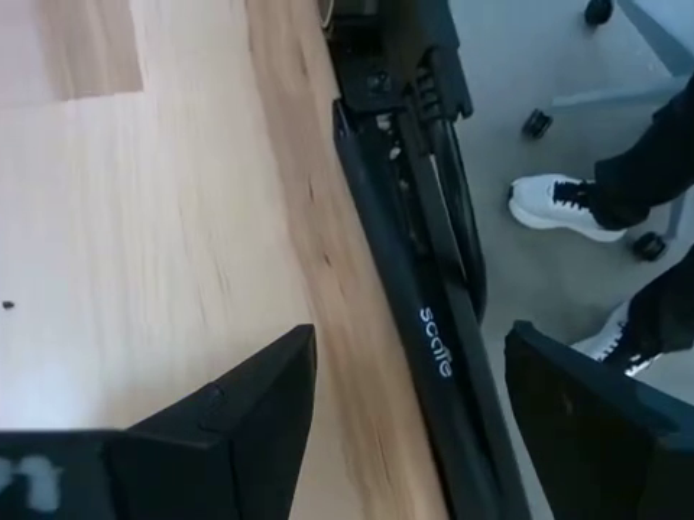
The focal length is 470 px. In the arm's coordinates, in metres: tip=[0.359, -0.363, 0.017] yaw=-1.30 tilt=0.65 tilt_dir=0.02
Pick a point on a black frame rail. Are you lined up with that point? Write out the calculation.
Black frame rail: at (428, 340)
Spot straight below the gripper: (400, 351)
Error right in the picture ~ 0.006 m
Error up in the picture ~ 0.003 m
Picture right, in the arm's axes = (cos(yaw), sin(yaw)) = (cos(-1.30), sin(-1.30)) = (0.267, -0.964)
Picture up, in the arm's axes = (-sin(yaw), cos(yaw)) = (0.964, 0.267)
Move = error right * picture right + error up * picture up = 0.006 * (0.267, -0.964) + 0.003 * (0.964, 0.267) = (0.004, -0.005) m
New position = tip + move = (0.359, -0.363) + (0.004, -0.005) = (0.363, -0.368) m
Length of the move = sqrt(0.004**2 + (-0.005)**2) = 0.006 m
Lined up (within 0.02 m)? 0.006 < 0.02, so yes
